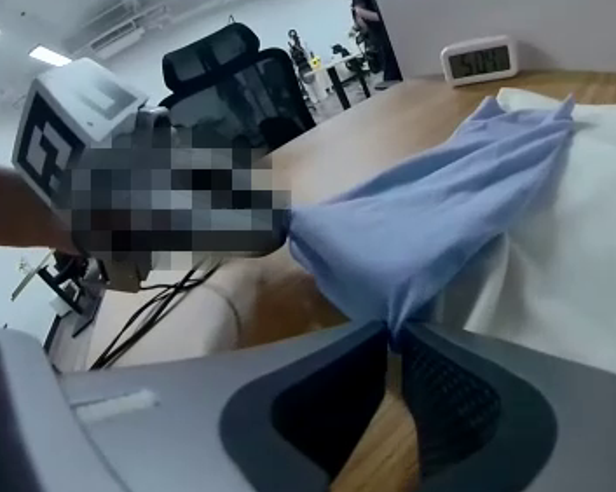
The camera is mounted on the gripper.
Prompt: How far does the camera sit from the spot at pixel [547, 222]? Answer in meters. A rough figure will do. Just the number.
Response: 0.10

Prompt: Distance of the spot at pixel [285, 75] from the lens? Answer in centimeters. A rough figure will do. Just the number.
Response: 89

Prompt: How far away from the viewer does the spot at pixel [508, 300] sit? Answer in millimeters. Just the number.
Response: 106

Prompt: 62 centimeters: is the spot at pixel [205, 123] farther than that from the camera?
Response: yes

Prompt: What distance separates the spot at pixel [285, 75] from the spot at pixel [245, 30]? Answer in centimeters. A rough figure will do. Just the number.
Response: 23

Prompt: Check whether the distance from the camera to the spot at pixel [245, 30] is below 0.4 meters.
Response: no

